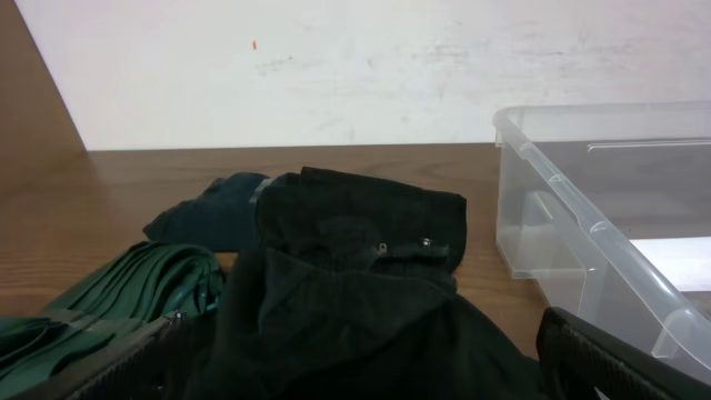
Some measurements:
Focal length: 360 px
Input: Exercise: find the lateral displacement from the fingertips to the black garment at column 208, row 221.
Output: Should be 16.4 centimetres left.
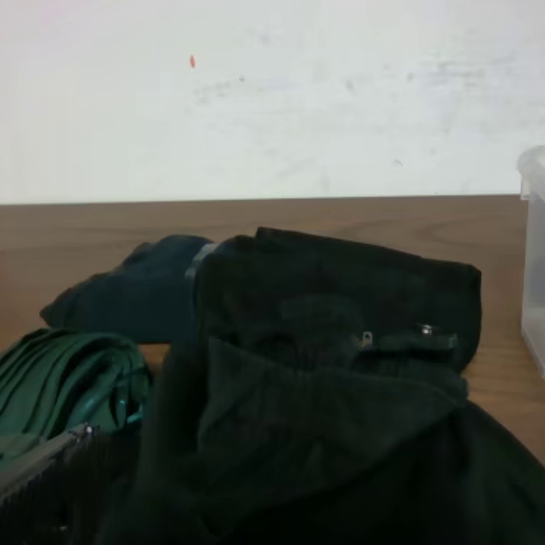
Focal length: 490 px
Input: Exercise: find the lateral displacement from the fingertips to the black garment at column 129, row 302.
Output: Should be 16.4 centimetres left.
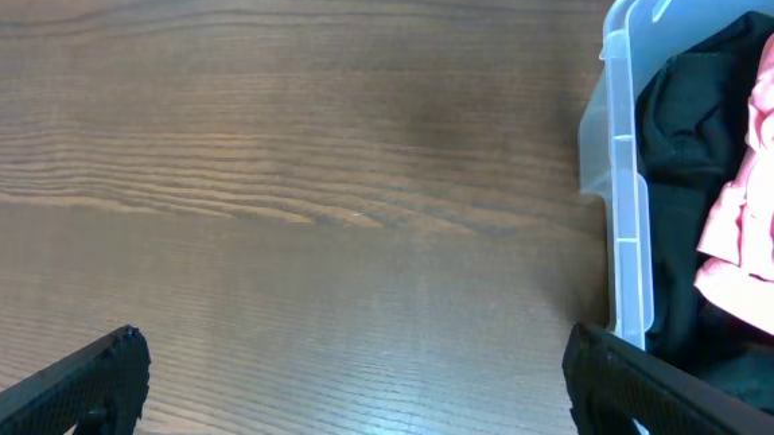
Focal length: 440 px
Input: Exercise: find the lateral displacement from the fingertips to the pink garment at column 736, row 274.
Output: Should be 20.5 centimetres right.
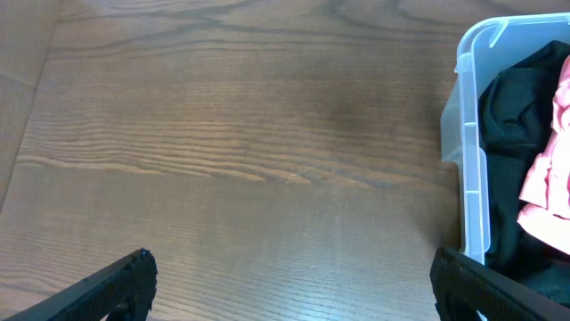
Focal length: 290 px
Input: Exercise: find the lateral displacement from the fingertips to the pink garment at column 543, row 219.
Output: Should be 20.4 centimetres right.
